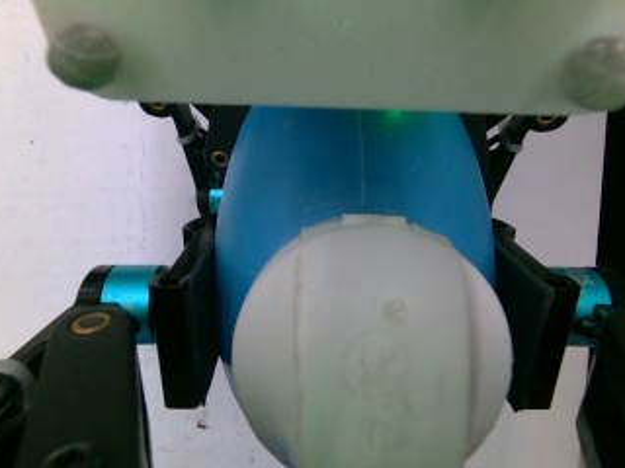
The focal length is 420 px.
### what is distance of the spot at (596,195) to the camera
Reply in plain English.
Approximately 27.2 centimeters.

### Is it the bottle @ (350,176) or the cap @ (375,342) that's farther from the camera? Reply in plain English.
The farther one is the bottle.

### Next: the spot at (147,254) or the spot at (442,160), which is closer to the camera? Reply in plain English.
The spot at (442,160) sits closer.

